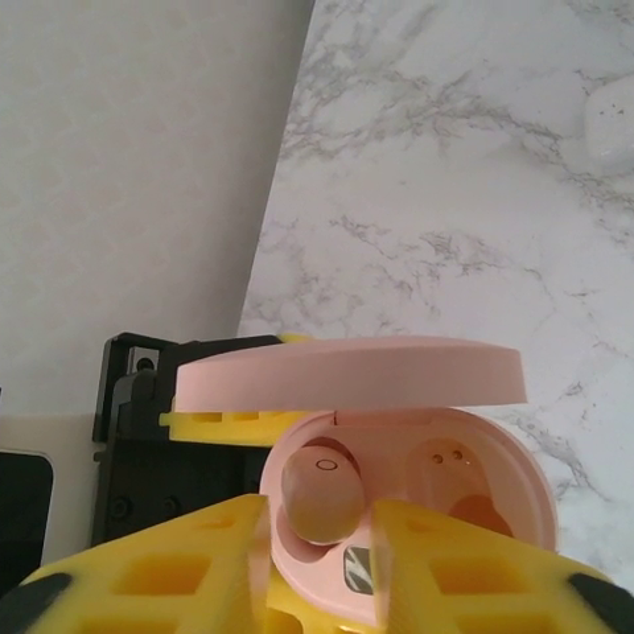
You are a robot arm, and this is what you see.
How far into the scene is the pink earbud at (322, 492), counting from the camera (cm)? Estimated at 9.5 cm.
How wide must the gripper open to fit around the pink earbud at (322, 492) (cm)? About 1.5 cm.
